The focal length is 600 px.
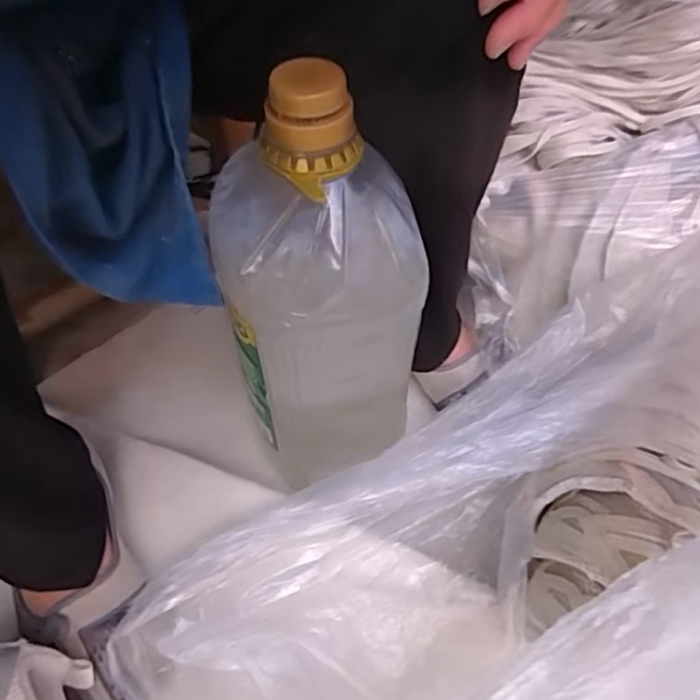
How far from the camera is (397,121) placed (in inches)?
12.78

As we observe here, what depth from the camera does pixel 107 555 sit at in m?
0.43

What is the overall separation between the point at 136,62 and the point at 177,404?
0.31m

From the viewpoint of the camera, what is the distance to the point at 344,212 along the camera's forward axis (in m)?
0.34

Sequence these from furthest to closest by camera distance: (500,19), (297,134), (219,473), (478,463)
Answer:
(219,473) > (478,463) > (297,134) > (500,19)

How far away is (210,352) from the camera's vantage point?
2.004 feet

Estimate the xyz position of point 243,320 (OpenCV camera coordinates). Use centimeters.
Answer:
(-6.7, -1.9, 37.8)

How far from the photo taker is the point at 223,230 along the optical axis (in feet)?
1.20

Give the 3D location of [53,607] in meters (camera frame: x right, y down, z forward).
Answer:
(-0.201, 0.175, 0.403)

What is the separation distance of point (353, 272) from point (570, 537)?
8.85 inches

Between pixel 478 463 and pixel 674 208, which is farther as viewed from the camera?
pixel 674 208

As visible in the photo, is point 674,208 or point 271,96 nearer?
point 271,96

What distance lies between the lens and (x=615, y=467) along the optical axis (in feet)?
1.31

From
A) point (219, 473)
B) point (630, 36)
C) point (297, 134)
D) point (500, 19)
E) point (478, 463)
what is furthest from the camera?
point (630, 36)

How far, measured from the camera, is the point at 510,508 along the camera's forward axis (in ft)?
1.46

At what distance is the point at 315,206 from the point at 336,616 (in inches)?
10.45

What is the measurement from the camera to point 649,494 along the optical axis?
1.247 feet

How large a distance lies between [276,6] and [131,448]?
1.217 feet

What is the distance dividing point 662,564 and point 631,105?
1.540ft

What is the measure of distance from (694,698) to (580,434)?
197mm

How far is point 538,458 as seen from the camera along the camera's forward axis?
0.42 meters

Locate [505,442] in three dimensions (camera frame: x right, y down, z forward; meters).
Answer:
(0.108, 0.065, 0.423)

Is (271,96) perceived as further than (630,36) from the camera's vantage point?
No
